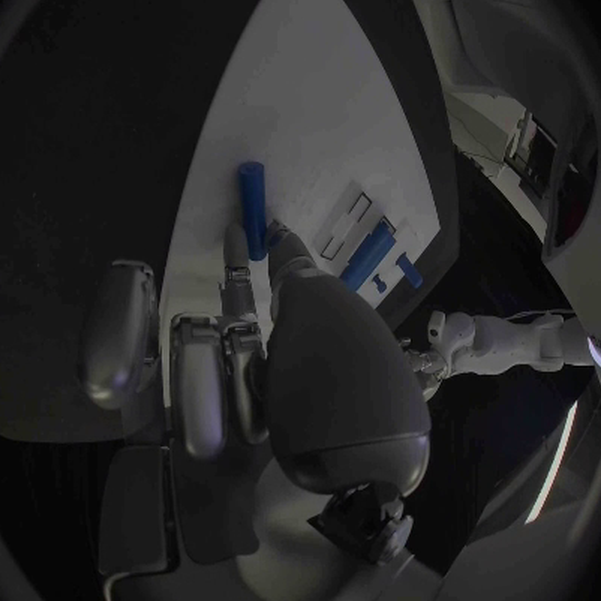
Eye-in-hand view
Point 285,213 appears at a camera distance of 14.2 centimetres.
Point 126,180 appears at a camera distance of 7.2 centimetres.
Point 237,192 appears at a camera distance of 11.2 centimetres.
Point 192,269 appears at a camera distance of 12.8 centimetres.
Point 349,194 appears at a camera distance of 16.1 centimetres.
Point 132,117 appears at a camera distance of 5.7 centimetres.
